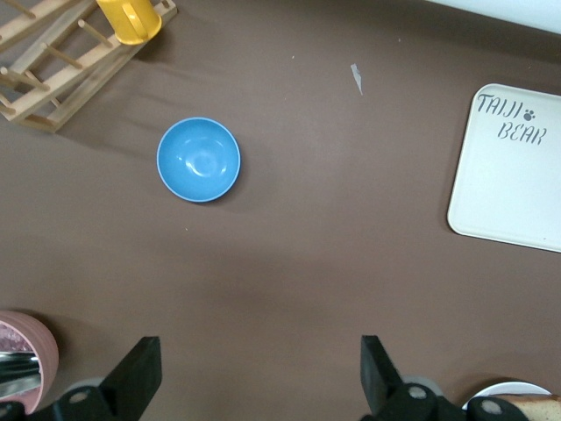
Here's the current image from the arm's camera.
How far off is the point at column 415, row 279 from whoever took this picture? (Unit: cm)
Roughly 61.3 centimeters from the viewpoint.

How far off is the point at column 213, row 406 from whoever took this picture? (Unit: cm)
Roughly 63.5 centimeters from the viewpoint.

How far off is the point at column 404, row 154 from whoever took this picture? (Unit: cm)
Roughly 59.4 centimeters from the viewpoint.

